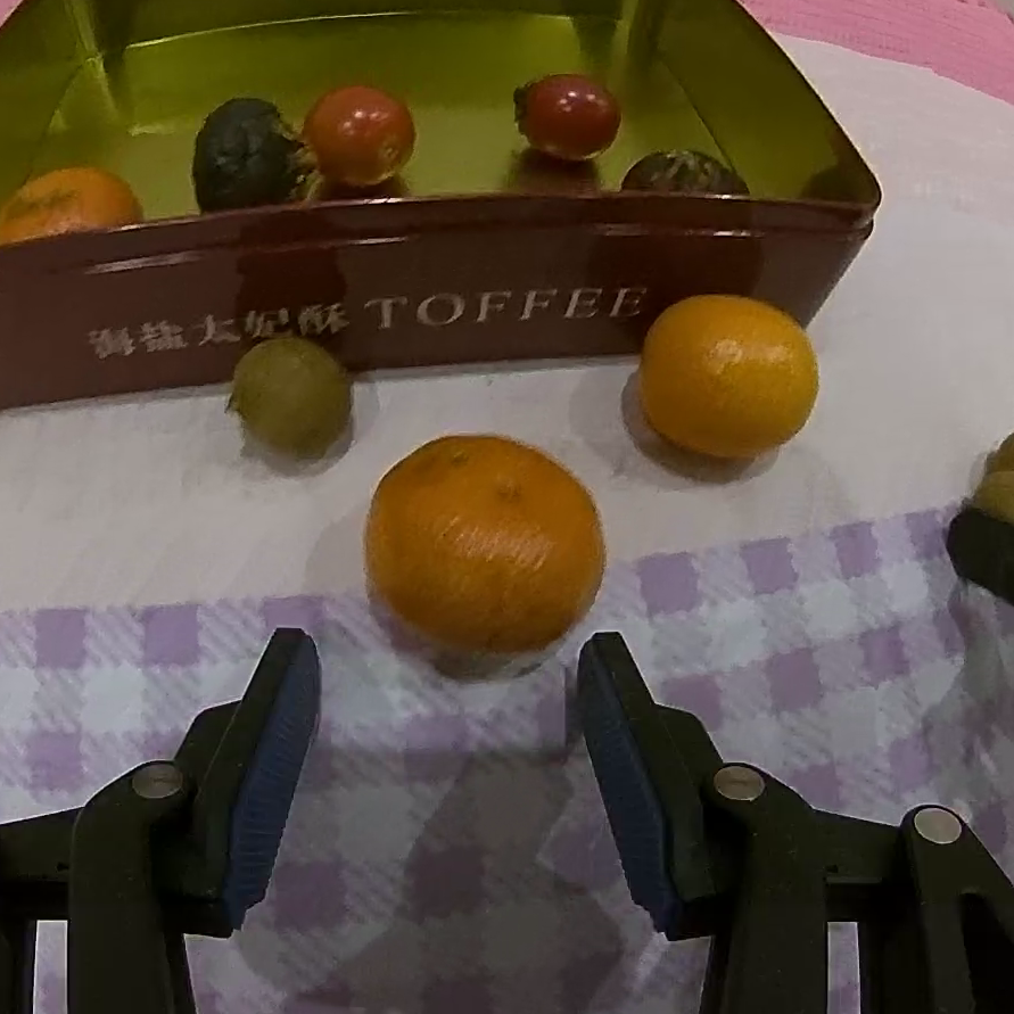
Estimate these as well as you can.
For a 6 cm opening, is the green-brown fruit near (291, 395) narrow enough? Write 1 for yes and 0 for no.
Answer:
1
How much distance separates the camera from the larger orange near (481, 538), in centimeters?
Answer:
Approximately 10.9 cm
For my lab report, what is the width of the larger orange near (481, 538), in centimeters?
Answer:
Approximately 3.9 cm
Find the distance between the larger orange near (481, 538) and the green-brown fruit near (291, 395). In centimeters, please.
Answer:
Approximately 4.9 cm
